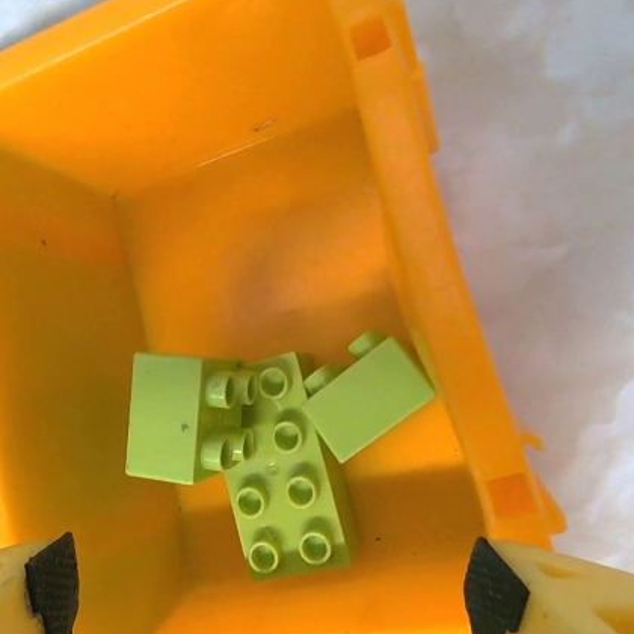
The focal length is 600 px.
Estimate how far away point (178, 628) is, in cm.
17.3
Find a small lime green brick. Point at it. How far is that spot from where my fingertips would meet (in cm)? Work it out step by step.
Where the fingertips would meet: pixel (269, 570), depth ~ 9.3 cm
Small lime green brick: pixel (361, 400), depth ~ 15.5 cm
Ahead = object depth - fingertip depth = 15.5 - 9.3 = 6.2 cm
Right of the fingertips ~ 2.4 cm
Down from the fingertips ~ -2.1 cm
Total distance = sqrt(ahead**2 + right**2 + down**2) = sqrt(6.2**2 + 2.4**2 + (-2.1)**2) = 7.0 cm
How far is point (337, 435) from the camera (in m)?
0.157
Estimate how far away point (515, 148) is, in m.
0.175
